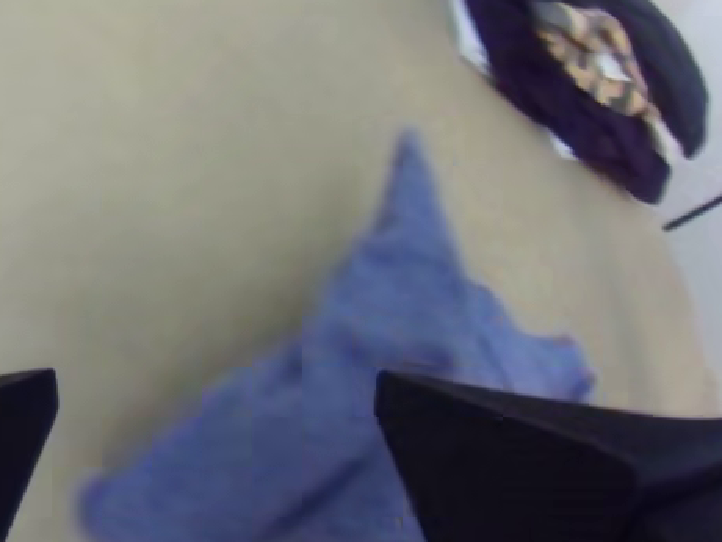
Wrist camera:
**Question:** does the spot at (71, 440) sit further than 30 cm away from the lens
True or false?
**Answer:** false

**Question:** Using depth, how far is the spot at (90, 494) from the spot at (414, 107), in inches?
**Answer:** 13.1 in

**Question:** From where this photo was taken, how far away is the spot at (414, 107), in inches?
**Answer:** 15.5 in

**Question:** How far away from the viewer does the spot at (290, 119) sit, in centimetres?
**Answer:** 31.3 cm

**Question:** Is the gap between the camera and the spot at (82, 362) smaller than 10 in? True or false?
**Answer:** true

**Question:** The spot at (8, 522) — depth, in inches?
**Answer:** 2.9 in

